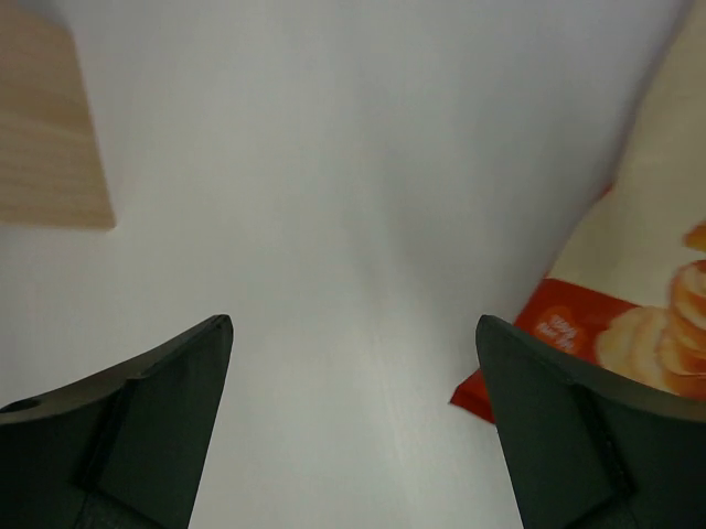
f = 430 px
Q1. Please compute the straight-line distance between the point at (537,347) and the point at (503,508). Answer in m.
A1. That's roughly 0.222 m.

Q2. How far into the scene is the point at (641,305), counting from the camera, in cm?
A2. Maybe 20.5 cm.

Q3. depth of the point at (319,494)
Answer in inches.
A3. That's 12.9 in.

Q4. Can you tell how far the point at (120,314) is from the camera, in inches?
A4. Roughly 15.9 in.

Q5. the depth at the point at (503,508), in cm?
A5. Roughly 27.7 cm from the viewpoint.

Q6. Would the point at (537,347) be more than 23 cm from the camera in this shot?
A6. No

